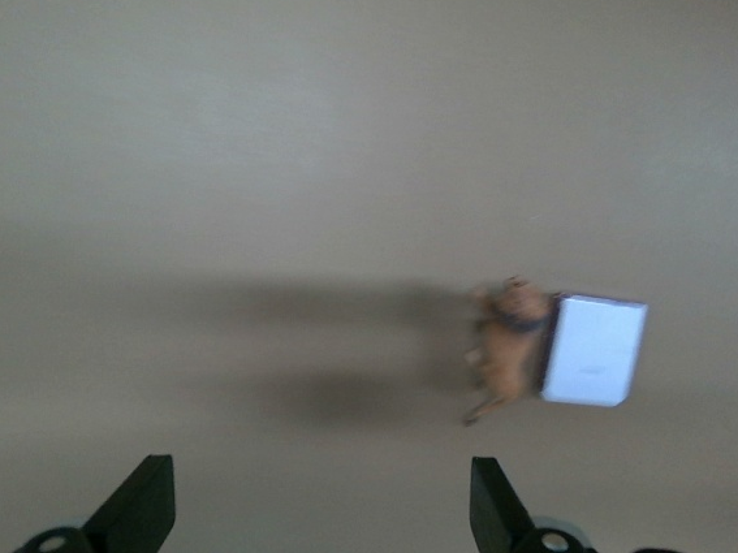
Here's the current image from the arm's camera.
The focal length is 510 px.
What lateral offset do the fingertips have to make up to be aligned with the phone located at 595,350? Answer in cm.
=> Estimate: 20.6 centimeters to the right.
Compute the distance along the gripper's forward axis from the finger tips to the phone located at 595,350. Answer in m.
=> The phone located at 595,350 is 0.246 meters ahead.
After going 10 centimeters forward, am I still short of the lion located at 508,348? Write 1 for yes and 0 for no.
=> 1
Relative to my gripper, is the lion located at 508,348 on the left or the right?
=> right
